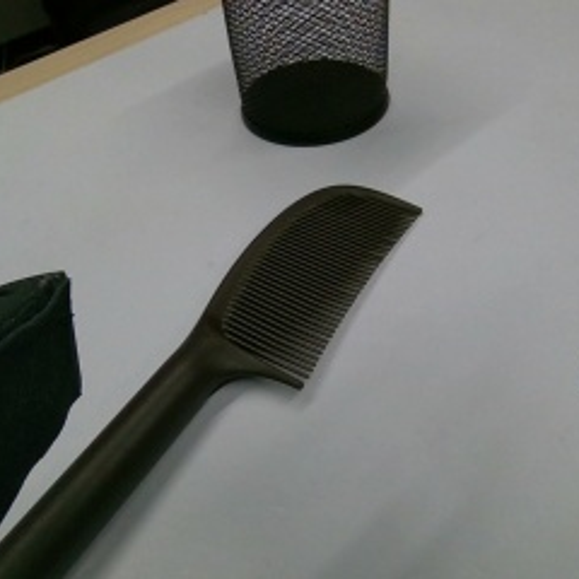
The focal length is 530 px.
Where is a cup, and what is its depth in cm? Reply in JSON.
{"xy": [307, 42], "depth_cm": 23.4}
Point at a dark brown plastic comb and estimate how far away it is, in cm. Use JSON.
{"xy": [300, 273], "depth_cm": 20.7}
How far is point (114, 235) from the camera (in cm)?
24.2
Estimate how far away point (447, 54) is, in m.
0.321
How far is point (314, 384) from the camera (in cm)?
18.0
